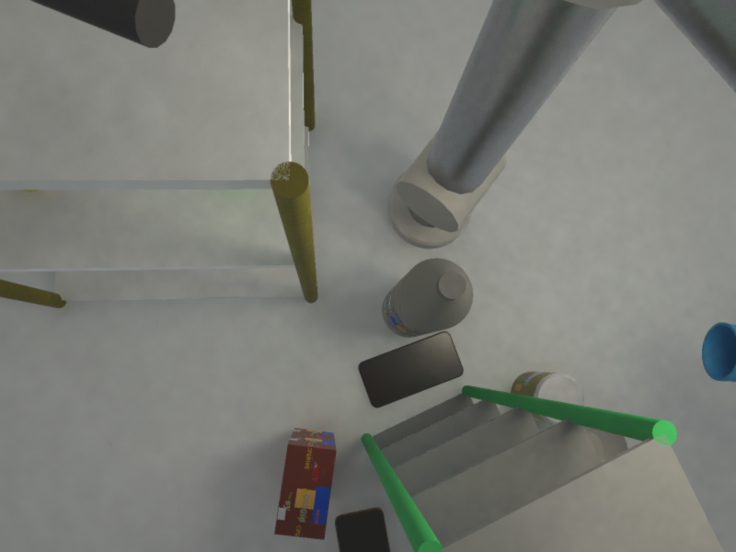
The depth of the bottle near (428, 299) is 25 in.
From the camera's viewpoint, the farther of point (461, 138) and point (309, 123) is point (309, 123).
The estimated depth of point (159, 282) from the camera is 34 in.
Of the box near (306, 484) and the phone near (410, 369), the lower depth value goes to the box.
In this photo, of point (590, 531) and point (463, 408), the one closer to the camera is point (590, 531).
